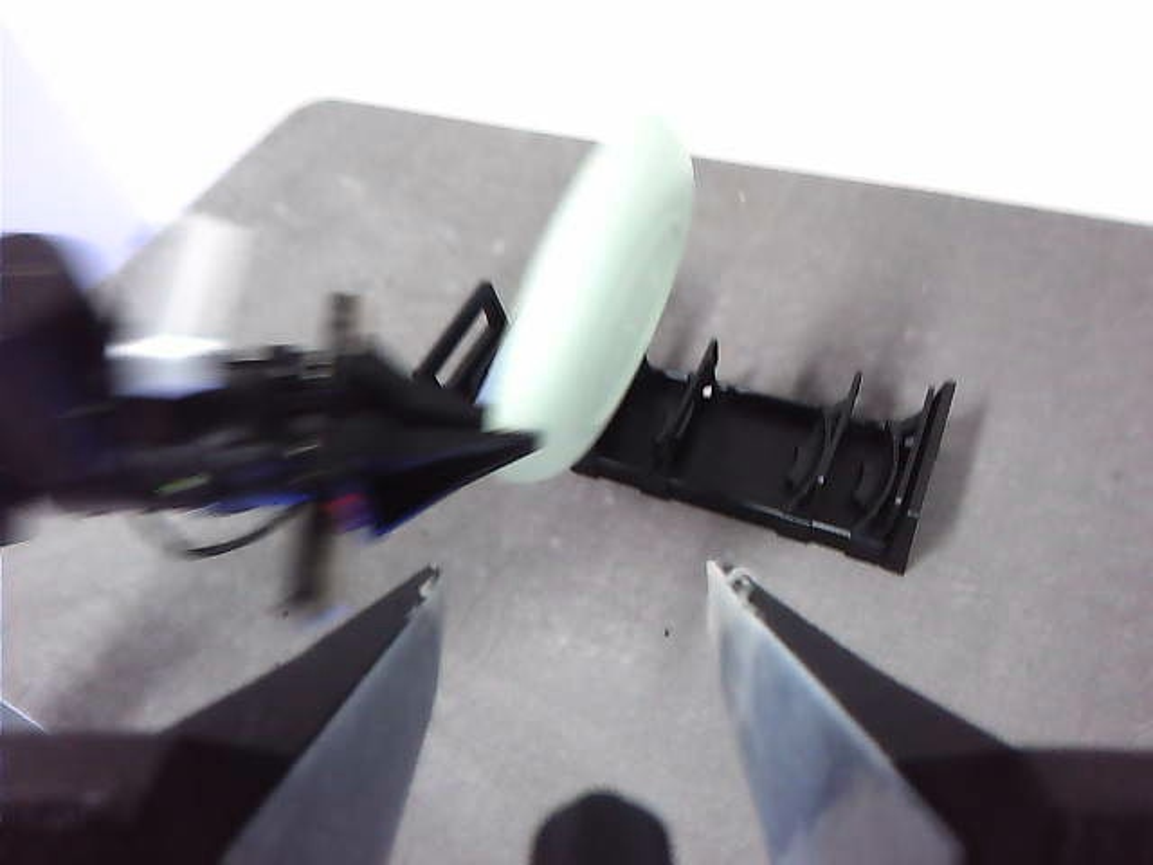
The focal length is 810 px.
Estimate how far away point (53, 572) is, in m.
0.70
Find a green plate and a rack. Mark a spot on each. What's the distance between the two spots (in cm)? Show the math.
Green plate: at (595, 296), depth ≈ 39.9 cm
Rack: at (795, 469), depth ≈ 62.9 cm
Difference across the image ≈ 18.3 cm
Depth difference = 62.9 - 39.9 = 23.0 cm
Distance = sqrt(difference across the image^2 + depth difference^2) = sqrt(18.3^2 + 23.0^2) = 29.4 cm
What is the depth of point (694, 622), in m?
0.58
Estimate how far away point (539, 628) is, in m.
0.60
